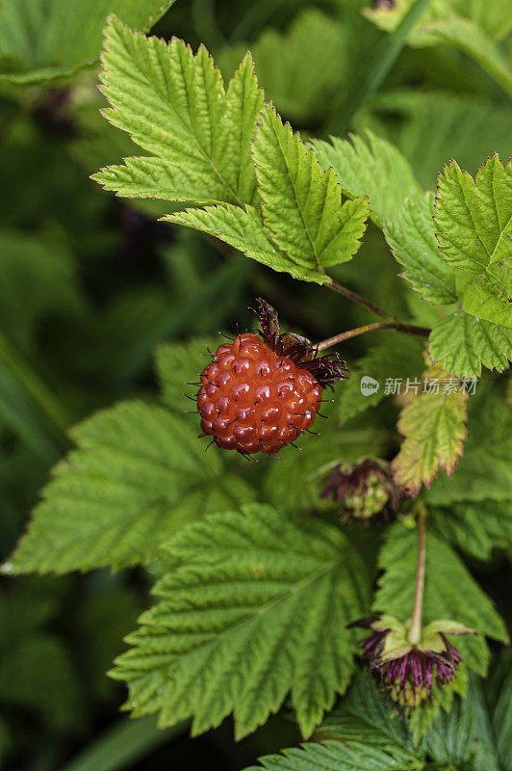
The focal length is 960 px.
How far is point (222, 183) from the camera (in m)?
0.164
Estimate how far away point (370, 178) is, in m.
0.172
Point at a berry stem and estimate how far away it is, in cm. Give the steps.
Position in the image: (419, 577)
Opposite edges: (415, 642), (422, 502)
Size in the image = sqrt((422 - 415)^2 + (642 - 502)^2) = 140 px
True size ≈ 2.5 cm
Depth = focal length * true size / size in the image = 960 * 2.5 / 140 = 17.1 cm
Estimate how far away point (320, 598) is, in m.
0.191
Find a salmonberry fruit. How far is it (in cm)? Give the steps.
Position in the image: (263, 388)
Opposite edges: (209, 435), (311, 346)
Size in the image = sqrt((311 - 209)^2 + (435 - 346)^2) = 135 px
True size ≈ 2.1 cm
Depth = focal length * true size / size in the image = 960 * 2.1 / 135 = 14.9 cm
